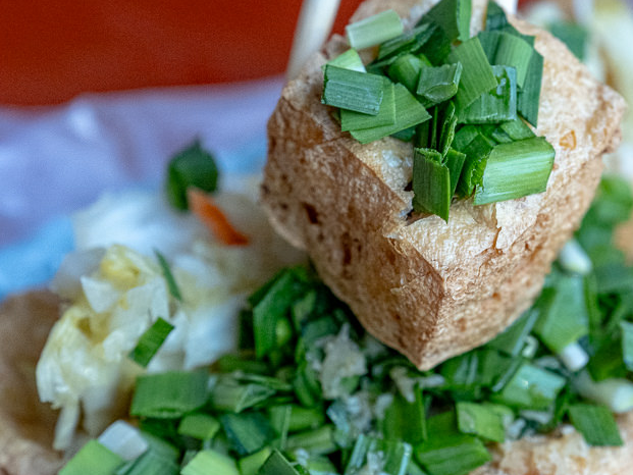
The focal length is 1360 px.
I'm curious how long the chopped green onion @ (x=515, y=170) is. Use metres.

0.011 m.

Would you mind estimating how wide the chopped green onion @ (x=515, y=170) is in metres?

0.007 m.

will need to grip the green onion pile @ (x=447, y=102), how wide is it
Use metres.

0.030 m.

